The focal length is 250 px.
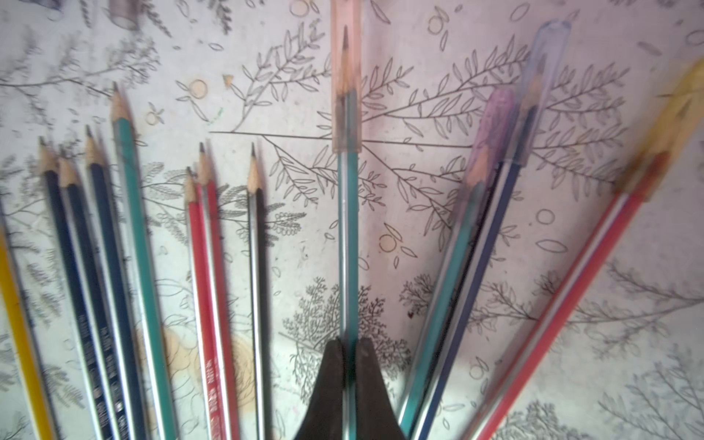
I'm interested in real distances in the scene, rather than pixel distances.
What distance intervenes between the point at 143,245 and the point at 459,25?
168 millimetres

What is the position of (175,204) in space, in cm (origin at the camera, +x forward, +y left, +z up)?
(12.0, 8.4, 0.5)

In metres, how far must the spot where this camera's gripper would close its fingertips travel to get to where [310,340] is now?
0.029

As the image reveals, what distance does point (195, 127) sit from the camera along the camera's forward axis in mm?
115

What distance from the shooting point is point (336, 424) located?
60mm

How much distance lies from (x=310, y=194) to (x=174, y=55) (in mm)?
87

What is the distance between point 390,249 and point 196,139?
0.333 ft

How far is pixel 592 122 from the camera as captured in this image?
93 mm

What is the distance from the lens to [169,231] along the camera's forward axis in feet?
0.401

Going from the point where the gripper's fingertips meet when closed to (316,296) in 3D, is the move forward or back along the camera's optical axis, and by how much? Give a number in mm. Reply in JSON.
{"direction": "forward", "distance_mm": 19}

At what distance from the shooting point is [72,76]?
0.122 m

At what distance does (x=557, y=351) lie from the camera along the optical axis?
0.335 ft

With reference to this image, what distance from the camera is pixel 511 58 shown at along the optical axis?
3.75 inches

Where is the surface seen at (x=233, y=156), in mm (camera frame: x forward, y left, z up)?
(114, 52, 26)

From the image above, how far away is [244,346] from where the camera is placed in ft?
0.400

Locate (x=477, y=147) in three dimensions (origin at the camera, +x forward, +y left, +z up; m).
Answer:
(0.096, -0.050, 0.025)

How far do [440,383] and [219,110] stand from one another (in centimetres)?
14.8

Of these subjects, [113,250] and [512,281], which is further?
[113,250]

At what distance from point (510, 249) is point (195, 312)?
14.3 cm

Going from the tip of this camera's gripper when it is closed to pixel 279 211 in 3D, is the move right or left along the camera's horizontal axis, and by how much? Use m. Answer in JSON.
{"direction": "left", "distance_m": 0.032}

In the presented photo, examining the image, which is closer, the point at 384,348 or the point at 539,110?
the point at 539,110

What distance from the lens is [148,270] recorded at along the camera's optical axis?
122 mm

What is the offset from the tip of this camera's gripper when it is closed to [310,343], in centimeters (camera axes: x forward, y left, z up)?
(2.2, 1.8, -0.5)
